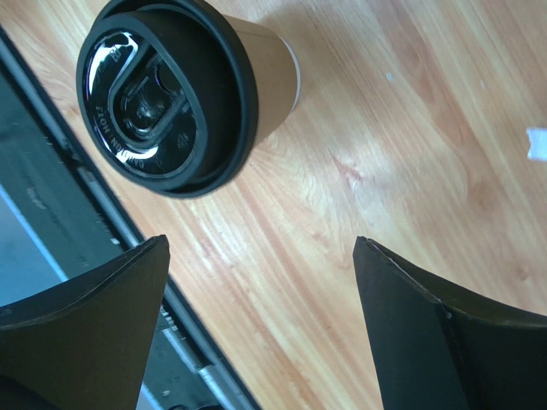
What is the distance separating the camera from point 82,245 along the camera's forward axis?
38.4 cm

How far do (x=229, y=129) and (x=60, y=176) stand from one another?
288mm

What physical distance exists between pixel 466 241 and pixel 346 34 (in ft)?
0.448

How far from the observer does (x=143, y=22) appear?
0.131 m

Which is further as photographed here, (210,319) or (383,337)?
(210,319)

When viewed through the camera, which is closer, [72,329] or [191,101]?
[72,329]

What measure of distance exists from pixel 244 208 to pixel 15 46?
25.8 cm

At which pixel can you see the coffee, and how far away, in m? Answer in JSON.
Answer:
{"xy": [166, 94], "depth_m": 0.141}

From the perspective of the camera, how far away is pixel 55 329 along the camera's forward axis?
0.226 feet

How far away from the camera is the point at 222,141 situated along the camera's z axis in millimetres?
145

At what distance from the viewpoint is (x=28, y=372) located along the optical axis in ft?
0.200

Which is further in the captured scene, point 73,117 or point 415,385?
point 73,117

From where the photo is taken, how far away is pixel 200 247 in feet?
1.032

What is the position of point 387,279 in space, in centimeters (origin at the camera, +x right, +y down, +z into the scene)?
(3.3, 2.2, 10.9)

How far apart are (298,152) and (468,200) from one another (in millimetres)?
103

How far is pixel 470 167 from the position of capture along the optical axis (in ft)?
0.659

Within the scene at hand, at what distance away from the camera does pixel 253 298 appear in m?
0.310

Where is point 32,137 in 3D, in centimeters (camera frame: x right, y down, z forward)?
(-23.9, -6.7, 35.3)
